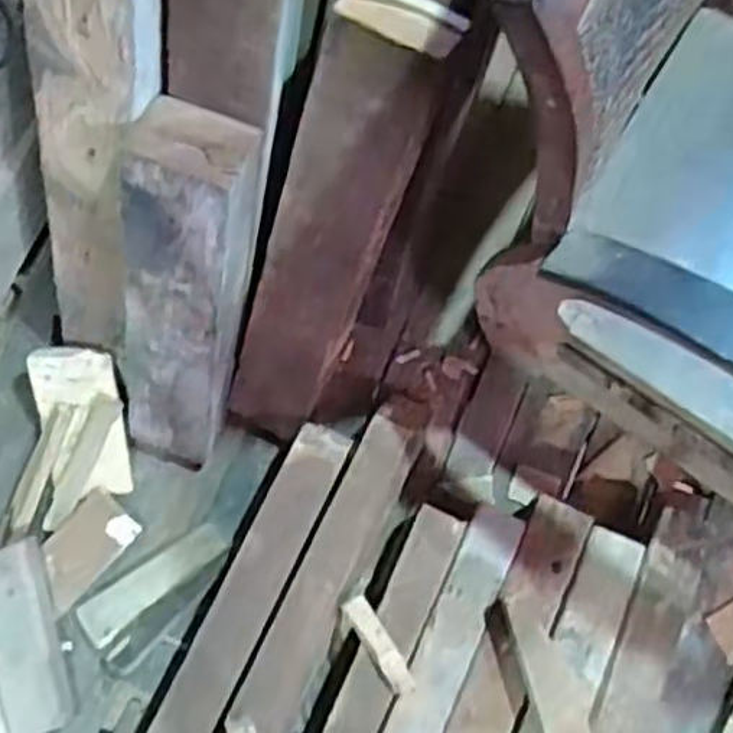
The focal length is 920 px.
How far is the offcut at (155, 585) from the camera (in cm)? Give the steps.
Opposite edges: (84, 632), (217, 526)
Actual span ≈ 23.5 cm
Apparent span = sqrt((217 - 84)^2 + (632 - 526)^2) = 170 px
Distance = focal length * actual span / apparent span = 920 * 23.5 / 170 = 127.2 cm
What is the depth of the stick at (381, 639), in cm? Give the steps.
Opposite edges: (348, 600), (409, 692)
Actual span ≈ 13.8 cm
Apparent span = sqrt((409 - 348)^2 + (692 - 600)^2) = 110 px
Distance = focal length * actual span / apparent span = 920 * 13.8 / 110 = 115.4 cm
